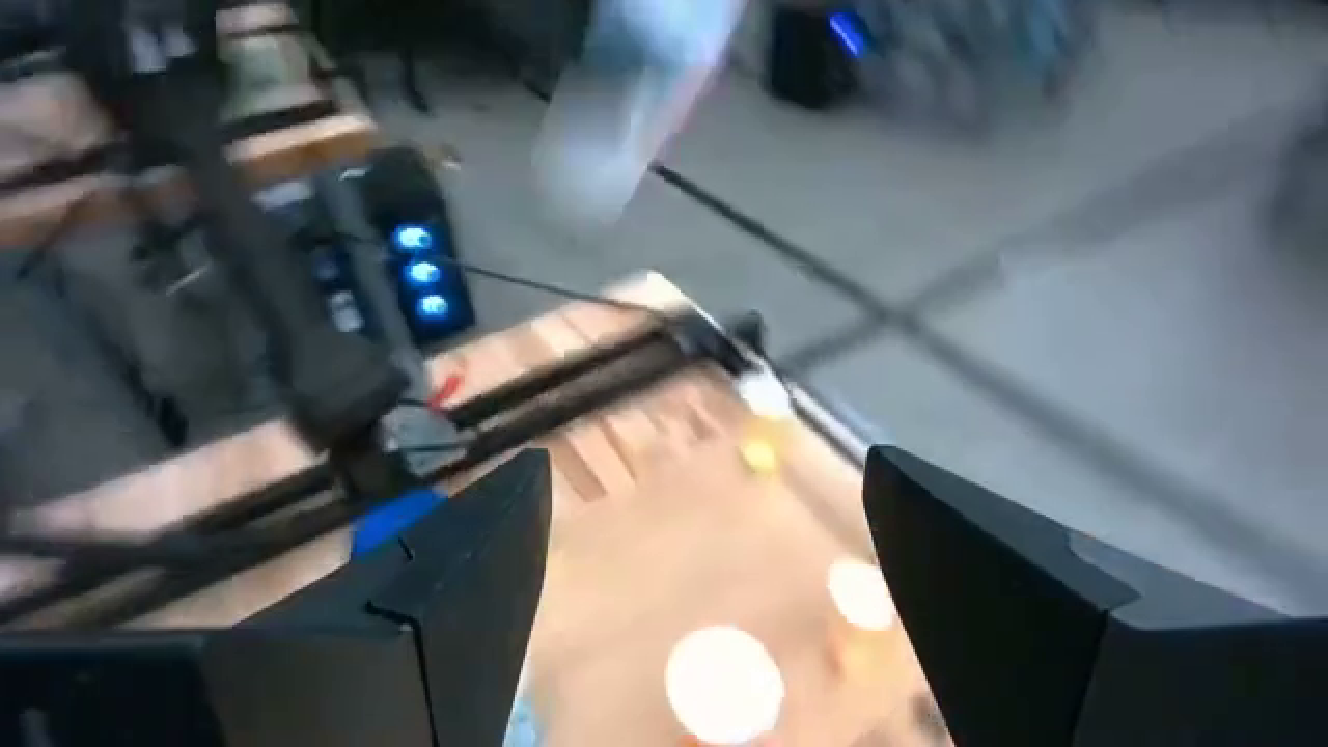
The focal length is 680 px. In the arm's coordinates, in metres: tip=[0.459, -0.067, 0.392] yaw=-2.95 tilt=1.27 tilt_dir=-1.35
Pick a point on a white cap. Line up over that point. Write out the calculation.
White cap: at (721, 673)
Spot straight below the gripper: below the image
Gap right in the image ≈ -0.003 m
Gap up in the image ≈ 0.063 m
Image right, in the arm's axes = (cos(yaw), sin(yaw)) = (cos(-2.95), sin(-2.95)) = (-0.982, -0.190)
Image up, in the arm's axes = (-sin(yaw), cos(yaw)) = (0.190, -0.982)
Move = gap right × image right + gap up × image up = -0.003 × (-0.982, -0.190) + 0.063 × (0.190, -0.982) = (0.015, -0.061) m
Target = tip + move = (0.459, -0.067) + (0.015, -0.061) = (0.474, -0.128) m
Length of the move = √(0.015² + (-0.061)²) = 0.063 m
Lined up already (within 0.02 m)? 0.063 ≥ 0.02, so no
